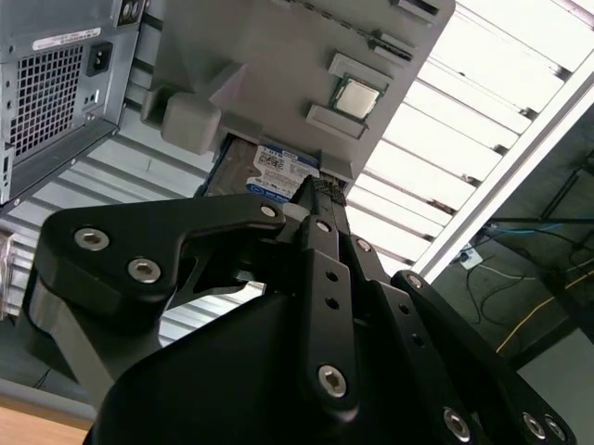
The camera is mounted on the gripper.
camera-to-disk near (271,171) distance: 299 mm
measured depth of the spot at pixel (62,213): 75 mm
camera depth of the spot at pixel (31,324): 80 mm
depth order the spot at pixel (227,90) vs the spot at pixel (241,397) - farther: the spot at pixel (227,90)
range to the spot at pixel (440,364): 79 mm
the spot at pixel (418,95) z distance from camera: 340 mm
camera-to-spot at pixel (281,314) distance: 84 mm
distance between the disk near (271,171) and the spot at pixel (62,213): 229 mm
